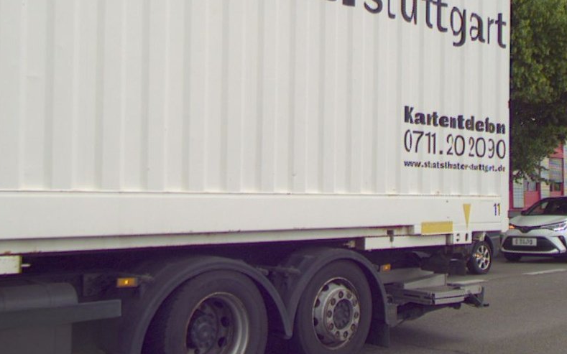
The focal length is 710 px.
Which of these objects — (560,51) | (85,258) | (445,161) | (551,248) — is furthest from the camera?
(560,51)

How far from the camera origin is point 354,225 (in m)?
6.11

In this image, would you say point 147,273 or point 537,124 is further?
point 537,124

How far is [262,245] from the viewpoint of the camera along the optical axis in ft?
21.1

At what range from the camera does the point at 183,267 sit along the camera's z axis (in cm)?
500

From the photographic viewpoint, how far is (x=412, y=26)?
6575 millimetres

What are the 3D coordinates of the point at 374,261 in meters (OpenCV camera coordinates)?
(0.95, 0.85, 7.53)

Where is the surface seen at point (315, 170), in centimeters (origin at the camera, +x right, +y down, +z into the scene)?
(26, -5, 573)

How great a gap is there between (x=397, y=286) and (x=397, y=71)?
2149mm

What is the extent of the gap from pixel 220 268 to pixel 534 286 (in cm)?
752

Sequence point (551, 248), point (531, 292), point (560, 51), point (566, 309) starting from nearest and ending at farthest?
1. point (566, 309)
2. point (531, 292)
3. point (551, 248)
4. point (560, 51)

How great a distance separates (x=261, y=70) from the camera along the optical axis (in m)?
5.36

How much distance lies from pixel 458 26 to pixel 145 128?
12.1 feet

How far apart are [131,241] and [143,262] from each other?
3.26ft

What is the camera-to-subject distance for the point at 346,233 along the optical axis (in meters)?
6.05

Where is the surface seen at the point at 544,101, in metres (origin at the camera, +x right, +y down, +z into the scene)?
(6.60, -1.84, 18.45)

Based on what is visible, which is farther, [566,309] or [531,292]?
[531,292]

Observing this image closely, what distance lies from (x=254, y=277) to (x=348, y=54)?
6.67 feet

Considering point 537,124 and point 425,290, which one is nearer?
point 425,290

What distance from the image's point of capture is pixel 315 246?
619 cm

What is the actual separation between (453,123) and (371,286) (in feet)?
5.93

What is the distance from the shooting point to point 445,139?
22.9 feet

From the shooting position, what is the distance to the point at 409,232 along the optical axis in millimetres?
6661
